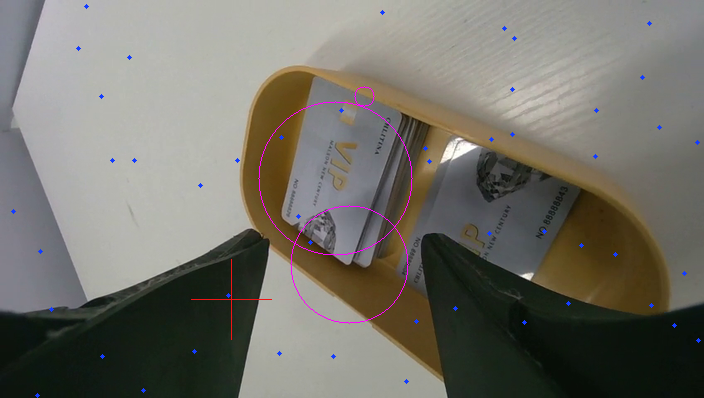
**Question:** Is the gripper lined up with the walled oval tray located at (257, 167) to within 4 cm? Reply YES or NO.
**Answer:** NO

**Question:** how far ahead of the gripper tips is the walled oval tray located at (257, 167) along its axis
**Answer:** about 6.3 cm

